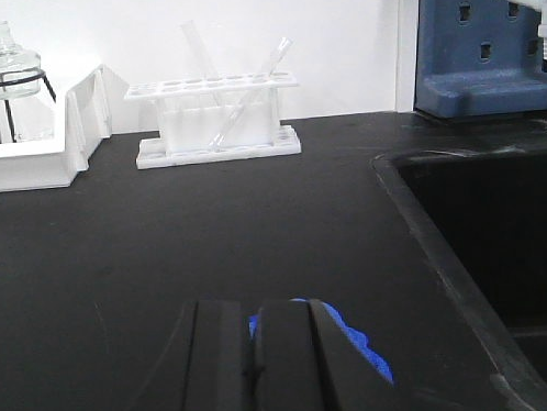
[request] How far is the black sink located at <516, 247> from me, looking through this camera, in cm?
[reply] I'd say 70.5cm.
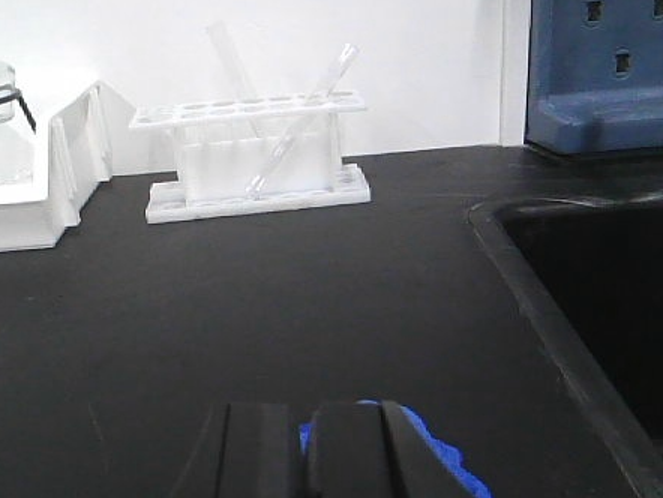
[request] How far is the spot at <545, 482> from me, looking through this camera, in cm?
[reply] I'd say 35.8cm.
